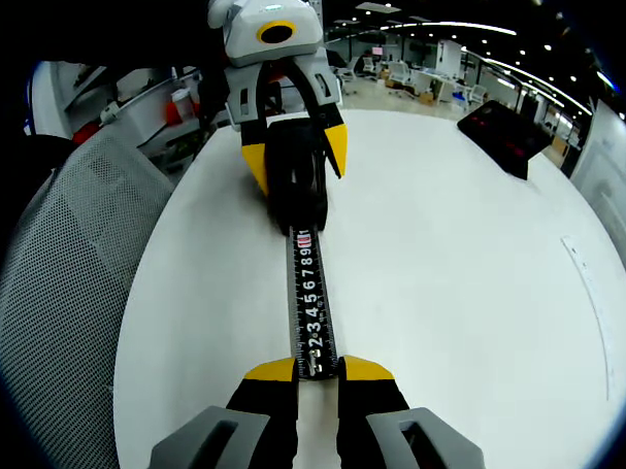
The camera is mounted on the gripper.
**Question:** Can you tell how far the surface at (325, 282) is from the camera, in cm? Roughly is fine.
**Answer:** 15

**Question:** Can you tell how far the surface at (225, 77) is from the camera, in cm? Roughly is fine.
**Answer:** 15

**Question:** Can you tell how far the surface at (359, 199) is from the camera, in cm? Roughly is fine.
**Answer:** 21

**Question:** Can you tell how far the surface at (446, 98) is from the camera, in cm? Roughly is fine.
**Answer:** 278

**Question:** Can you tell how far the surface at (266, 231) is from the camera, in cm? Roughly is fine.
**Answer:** 19

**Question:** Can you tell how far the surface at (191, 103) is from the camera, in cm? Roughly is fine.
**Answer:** 90

